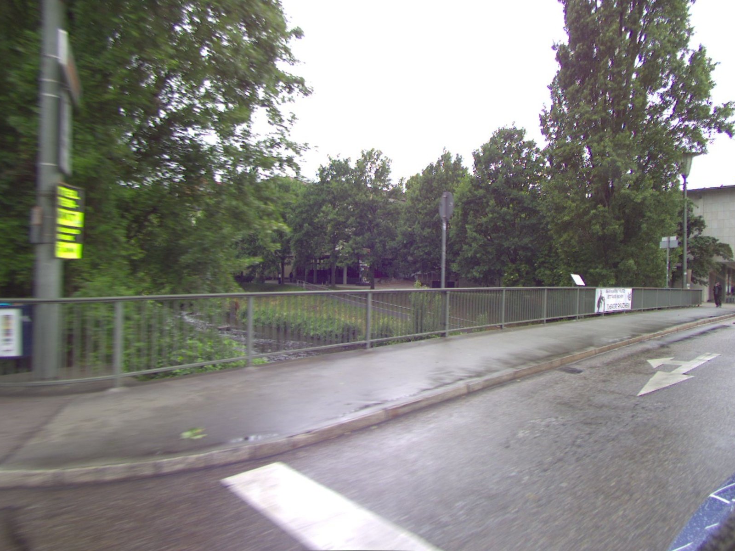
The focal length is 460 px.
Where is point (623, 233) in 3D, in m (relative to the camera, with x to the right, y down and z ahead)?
(15.11, -2.38, 27.20)

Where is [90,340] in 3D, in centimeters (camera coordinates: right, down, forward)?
(-304, 69, 495)

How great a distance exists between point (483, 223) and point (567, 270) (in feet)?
22.4

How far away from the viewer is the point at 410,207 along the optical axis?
42.4 metres

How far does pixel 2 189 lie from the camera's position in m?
6.57

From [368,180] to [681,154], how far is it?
2779 centimetres

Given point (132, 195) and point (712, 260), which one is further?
point (712, 260)

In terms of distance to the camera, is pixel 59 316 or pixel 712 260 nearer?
pixel 59 316

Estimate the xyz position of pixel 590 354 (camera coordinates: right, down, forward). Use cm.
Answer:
(419, 144, 869)

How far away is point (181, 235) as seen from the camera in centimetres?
827

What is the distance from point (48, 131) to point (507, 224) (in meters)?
31.5

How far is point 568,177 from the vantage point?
29335mm

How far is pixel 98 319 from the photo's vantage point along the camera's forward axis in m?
5.77

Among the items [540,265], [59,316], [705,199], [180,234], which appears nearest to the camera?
[59,316]

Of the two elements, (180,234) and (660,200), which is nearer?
(180,234)

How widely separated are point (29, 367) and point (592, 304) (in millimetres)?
15346

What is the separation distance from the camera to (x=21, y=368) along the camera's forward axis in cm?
812

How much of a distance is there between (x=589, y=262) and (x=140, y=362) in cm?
2706

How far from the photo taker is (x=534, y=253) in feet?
108

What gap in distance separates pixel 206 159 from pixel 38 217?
10.9 ft

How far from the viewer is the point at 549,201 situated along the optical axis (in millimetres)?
30418

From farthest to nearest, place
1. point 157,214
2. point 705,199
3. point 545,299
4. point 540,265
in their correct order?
1. point 705,199
2. point 540,265
3. point 545,299
4. point 157,214

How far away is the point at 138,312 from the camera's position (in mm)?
6427
